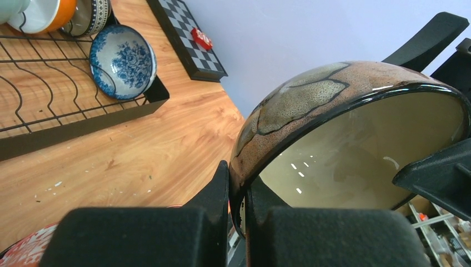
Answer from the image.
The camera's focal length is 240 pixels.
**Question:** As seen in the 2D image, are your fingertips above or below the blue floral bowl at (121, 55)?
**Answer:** The fingertips appear below the blue floral bowl at (121, 55) in the 2D image.

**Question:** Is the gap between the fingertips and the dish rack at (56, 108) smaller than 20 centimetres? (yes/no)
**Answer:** no

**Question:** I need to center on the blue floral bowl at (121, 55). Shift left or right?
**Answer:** left

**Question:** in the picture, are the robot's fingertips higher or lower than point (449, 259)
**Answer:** The robot's fingertips are higher in the picture.

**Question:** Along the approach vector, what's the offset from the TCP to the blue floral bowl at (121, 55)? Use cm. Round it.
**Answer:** Something like 30 centimetres.

